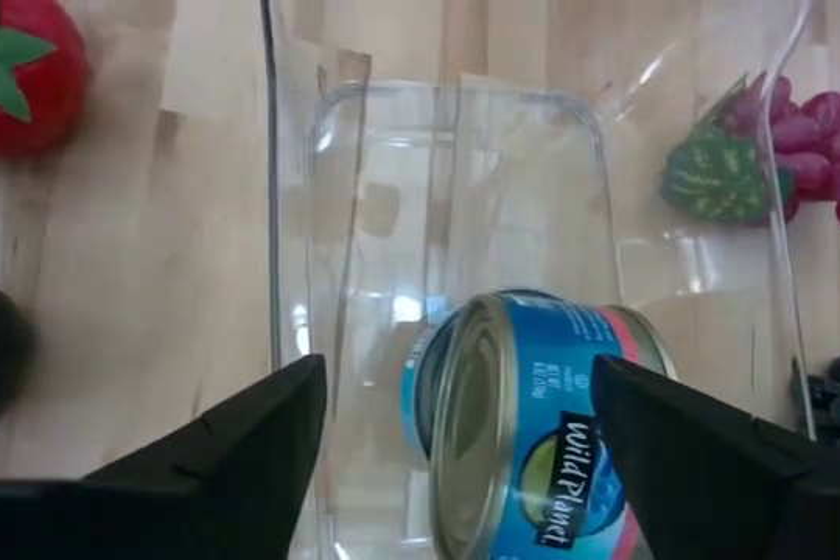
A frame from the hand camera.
The gripper-frame move from the fingertips to the tuna can at pixel (529, 428) is 1.5 cm right, 1.4 cm down and 0.1 cm back.
